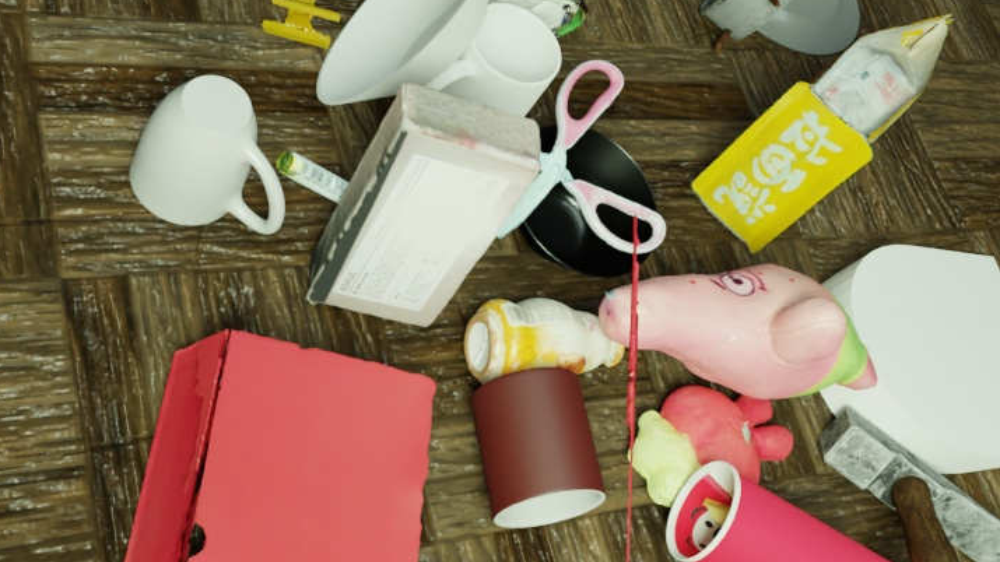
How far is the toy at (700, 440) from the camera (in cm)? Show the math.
Edge pixels: (633, 444), (793, 443)
True size ≈ 11.4 cm
Apparent size = √((793 − 633)² + (444 − 443)²) = 160 px
Focal length ≈ 1280 px
Distance from the camera = focal length × true size / apparent size = 1280 × 11.4 / 160 = 91.2 cm
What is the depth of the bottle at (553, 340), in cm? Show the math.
Edge pixels: (465, 361), (623, 345)
True size ≈ 10.9 cm
Apparent size = √((623 − 465)² + (361 − 345)²) = 159 px
Distance from the camera = focal length × true size / apparent size = 1280 × 10.9 / 159 = 87.7 cm
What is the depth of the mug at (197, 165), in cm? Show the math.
Edge pixels: (204, 74), (204, 225)
True size ≈ 9.6 cm
Apparent size = 225 − 74 = 151 px
Distance from the camera = focal length × true size / apparent size = 1280 × 9.6 / 151 = 81.4 cm
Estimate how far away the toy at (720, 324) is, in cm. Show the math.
Edge pixels: (605, 334), (841, 306)
True size ≈ 16.9 cm
Apparent size = √((841 − 605)² + (334 − 306)²) = 238 px
Distance from the camera = focal length × true size / apparent size = 1280 × 16.9 / 238 = 90.9 cm
